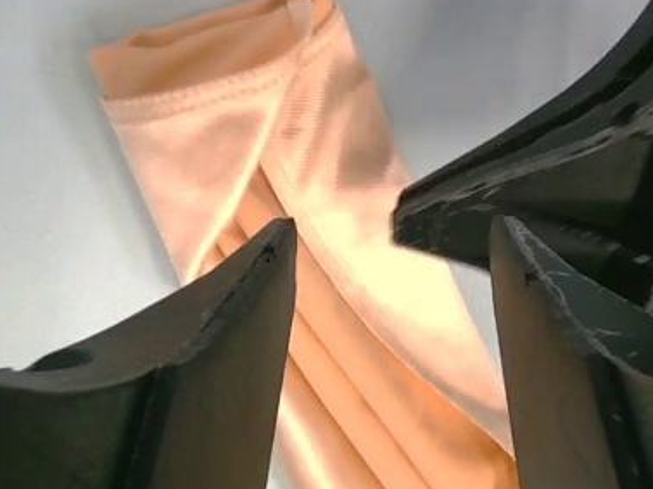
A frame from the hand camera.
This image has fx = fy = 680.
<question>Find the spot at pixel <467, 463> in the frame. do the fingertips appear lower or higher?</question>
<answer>Higher</answer>
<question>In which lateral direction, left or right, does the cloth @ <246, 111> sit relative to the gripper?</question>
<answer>Left</answer>
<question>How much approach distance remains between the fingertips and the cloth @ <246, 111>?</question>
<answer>5.7 centimeters</answer>
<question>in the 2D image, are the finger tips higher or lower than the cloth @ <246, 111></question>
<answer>Lower</answer>
